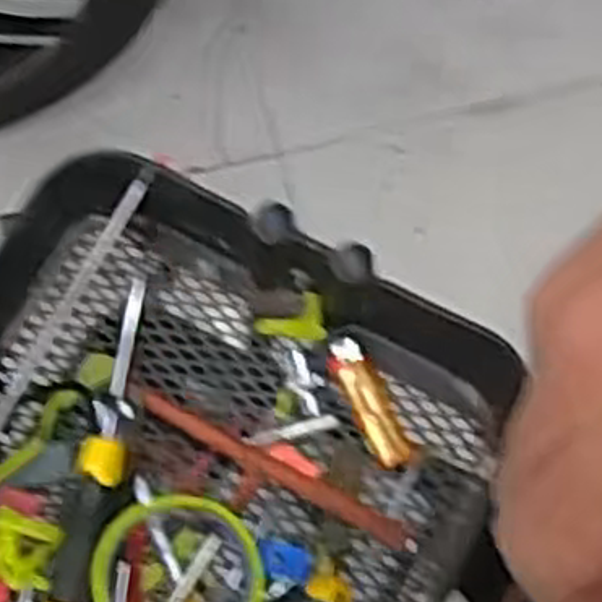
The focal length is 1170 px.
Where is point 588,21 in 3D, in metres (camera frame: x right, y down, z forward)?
(0.384, -0.374, 1.610)

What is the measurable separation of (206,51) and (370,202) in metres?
0.293

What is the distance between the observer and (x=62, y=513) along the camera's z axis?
634 mm

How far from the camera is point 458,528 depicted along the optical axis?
26.68 inches

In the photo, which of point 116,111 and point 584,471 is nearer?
point 584,471

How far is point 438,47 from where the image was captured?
5.133 ft

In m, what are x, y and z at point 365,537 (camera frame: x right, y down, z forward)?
(0.038, 0.137, 0.673)

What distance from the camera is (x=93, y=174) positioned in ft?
2.143

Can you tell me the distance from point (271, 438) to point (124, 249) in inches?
5.96

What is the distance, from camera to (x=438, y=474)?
0.693 m

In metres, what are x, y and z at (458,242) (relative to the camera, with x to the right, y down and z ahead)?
(0.194, -0.072, 1.463)

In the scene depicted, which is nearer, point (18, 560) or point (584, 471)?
point (584, 471)

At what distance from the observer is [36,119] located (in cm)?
147.6

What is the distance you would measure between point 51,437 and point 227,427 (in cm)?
10.4

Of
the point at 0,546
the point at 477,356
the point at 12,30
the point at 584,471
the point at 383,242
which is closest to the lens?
the point at 584,471

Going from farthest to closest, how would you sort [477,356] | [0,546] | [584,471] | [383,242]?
[383,242] > [477,356] > [0,546] > [584,471]

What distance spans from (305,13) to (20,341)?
0.970 m

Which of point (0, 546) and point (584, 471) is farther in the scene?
point (0, 546)

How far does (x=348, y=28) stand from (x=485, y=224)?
1.067 feet

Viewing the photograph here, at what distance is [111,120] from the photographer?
4.915 feet

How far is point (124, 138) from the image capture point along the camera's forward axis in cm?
152.2

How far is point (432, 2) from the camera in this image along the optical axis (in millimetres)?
1591

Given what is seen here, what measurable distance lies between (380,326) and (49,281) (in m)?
0.206
